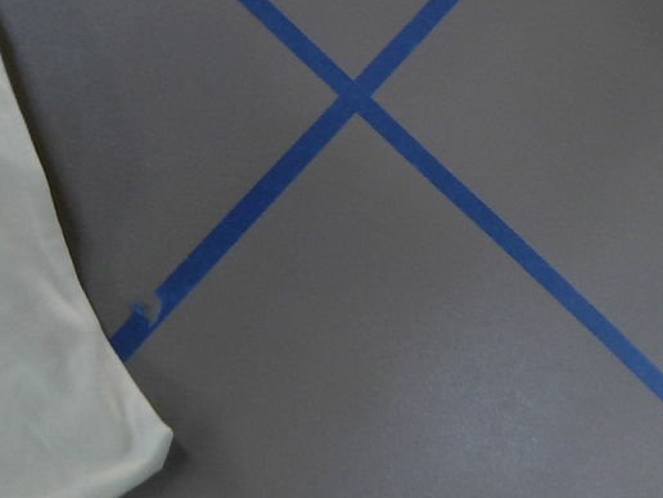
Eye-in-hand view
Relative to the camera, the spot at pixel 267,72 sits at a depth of 25.0 centimeters.
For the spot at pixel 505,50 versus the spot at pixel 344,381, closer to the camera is the spot at pixel 344,381.
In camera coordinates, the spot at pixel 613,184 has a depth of 28.2 centimeters.
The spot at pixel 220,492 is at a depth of 22.0 centimeters.
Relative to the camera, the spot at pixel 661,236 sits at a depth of 28.4 centimeters.
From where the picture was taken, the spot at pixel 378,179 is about 25.5 centimeters away.
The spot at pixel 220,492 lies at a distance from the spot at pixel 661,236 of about 22.7 centimeters.
